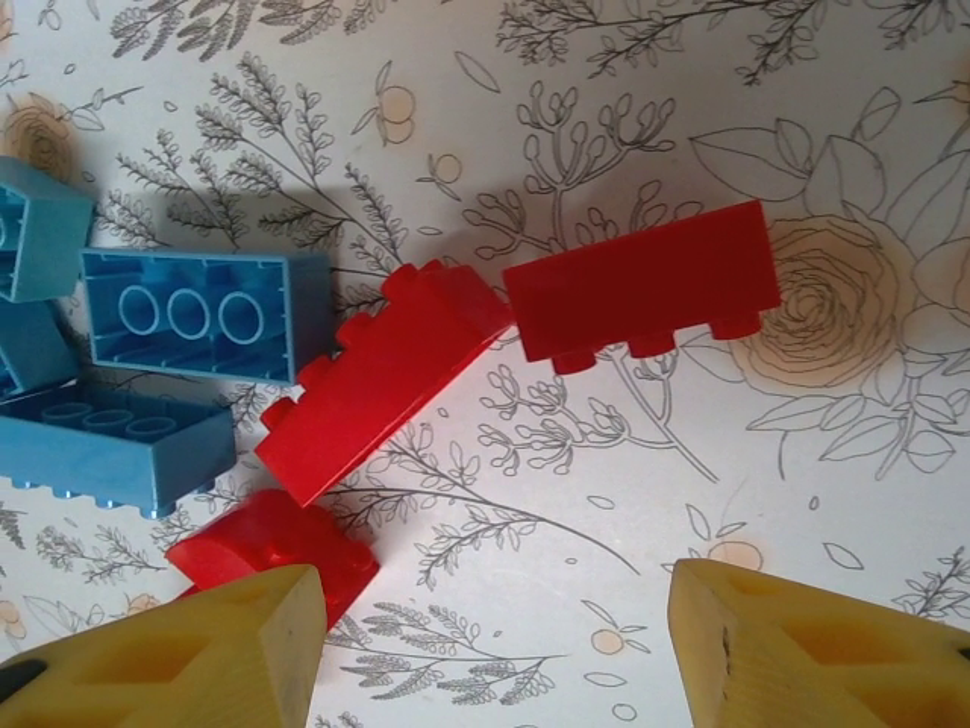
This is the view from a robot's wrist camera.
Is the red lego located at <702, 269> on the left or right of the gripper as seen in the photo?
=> Right
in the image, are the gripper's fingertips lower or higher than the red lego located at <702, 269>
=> Lower
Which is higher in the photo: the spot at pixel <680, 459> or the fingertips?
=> The spot at pixel <680, 459>
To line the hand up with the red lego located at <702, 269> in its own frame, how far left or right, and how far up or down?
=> Right by 3.7 centimetres, then up by 4.2 centimetres
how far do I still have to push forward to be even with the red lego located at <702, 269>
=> ~3.3 centimetres
